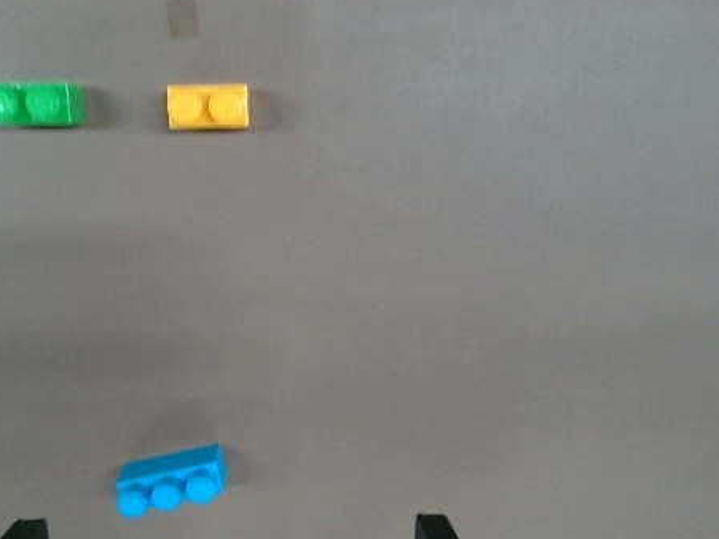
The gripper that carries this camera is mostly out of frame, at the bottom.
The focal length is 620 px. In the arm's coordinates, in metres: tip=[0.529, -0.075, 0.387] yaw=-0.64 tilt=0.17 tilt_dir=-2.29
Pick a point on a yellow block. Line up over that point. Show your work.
Yellow block: pixel (196, 107)
Going straight down, the gripper lands at: (268, 248)
Error right in the image: about -0.050 m
Error up in the image: about 0.119 m
Image right, in the arm's axes = (cos(yaw), sin(yaw)) = (cos(-0.64), sin(-0.64)) = (0.802, -0.597)
Image up, in the arm's axes = (-sin(yaw), cos(yaw)) = (0.597, 0.802)
Move = error right * image right + error up * image up = -0.050 * (0.802, -0.597) + 0.119 * (0.597, 0.802) = (0.031, 0.125) m
New position = tip + move = (0.529, -0.075) + (0.031, 0.125) = (0.560, 0.050) m
Distance to move = sqrt(0.031^2 + 0.125^2) = 0.129 m
Lined up to begin with (within 0.02 m)? 0.129 >= 0.02, so no
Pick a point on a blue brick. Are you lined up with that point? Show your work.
Blue brick: pixel (161, 482)
Going straight down, the gripper lands at: (268, 248)
Error right in the image: about -0.100 m
Error up in the image: about -0.202 m
Image right, in the arm's axes = (cos(yaw), sin(yaw)) = (cos(-0.64), sin(-0.64)) = (0.802, -0.597)
Image up, in the arm's axes = (-sin(yaw), cos(yaw)) = (0.597, 0.802)
Move = error right * image right + error up * image up = -0.100 * (0.802, -0.597) + (-0.202) * (0.597, 0.802) = (-0.201, -0.102) m
New position = tip + move = (0.529, -0.075) + (-0.201, -0.102) = (0.328, -0.177) m
Distance to move = sqrt((-0.201)^2 + (-0.102)^2) = 0.225 m
Lined up (within 0.02 m)? 0.225 >= 0.02, so no
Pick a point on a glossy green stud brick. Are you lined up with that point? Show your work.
Glossy green stud brick: pixel (16, 104)
Going straight down, the gripper lands at: (268, 248)
Error right in the image: about -0.188 m
Error up in the image: about 0.125 m
Image right, in the arm's axes = (cos(yaw), sin(yaw)) = (cos(-0.64), sin(-0.64)) = (0.802, -0.597)
Image up, in the arm's axes = (-sin(yaw), cos(yaw)) = (0.597, 0.802)
Move = error right * image right + error up * image up = -0.188 * (0.802, -0.597) + 0.125 * (0.597, 0.802) = (-0.076, 0.212) m
New position = tip + move = (0.529, -0.075) + (-0.076, 0.212) = (0.453, 0.137) m
Distance to move = sqrt((-0.076)^2 + 0.212^2) = 0.225 m
Lined up (within 0.02 m)? 0.225 >= 0.02, so no
